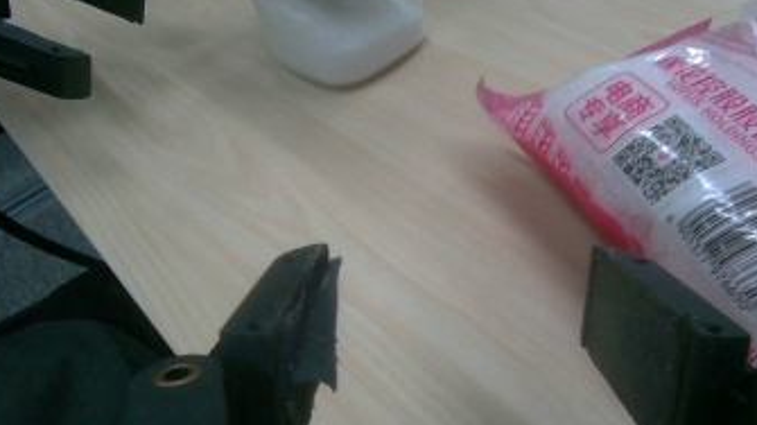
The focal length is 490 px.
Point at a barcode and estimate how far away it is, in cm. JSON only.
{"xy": [753, 243], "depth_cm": 11.6}
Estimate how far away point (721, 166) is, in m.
0.127
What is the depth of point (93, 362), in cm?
26.9
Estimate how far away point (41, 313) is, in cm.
31.8
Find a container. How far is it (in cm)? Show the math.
Location: (344, 23)
Endpoints: (265, 30), (423, 30)
Size in pixels = 423 - 265 = 158 px
Actual size: about 7.9 cm
Depth = focal length * actual size / size in pixels = 490 * 7.9 / 158 = 24.5 cm
